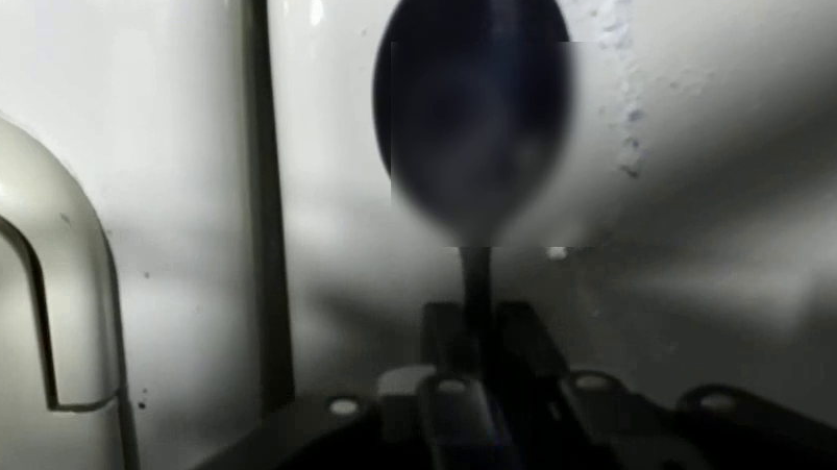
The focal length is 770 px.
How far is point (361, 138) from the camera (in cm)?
15.6
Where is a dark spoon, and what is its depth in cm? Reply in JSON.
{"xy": [472, 89], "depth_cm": 15.2}
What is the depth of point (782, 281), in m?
0.162
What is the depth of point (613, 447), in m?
0.102
